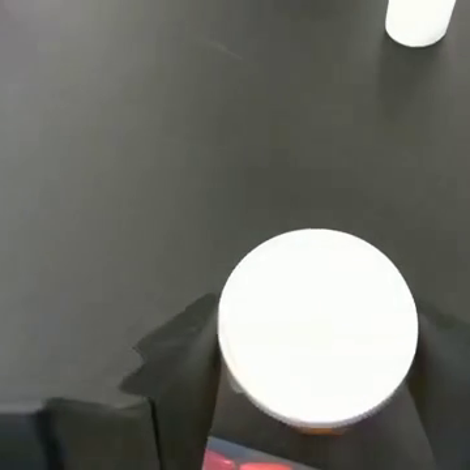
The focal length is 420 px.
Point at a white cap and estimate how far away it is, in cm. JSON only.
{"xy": [316, 332], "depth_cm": 9.4}
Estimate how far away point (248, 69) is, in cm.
22.9
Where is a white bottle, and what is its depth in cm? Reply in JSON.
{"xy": [427, 24], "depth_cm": 21.5}
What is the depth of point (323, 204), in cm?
18.6
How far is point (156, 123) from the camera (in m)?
0.216
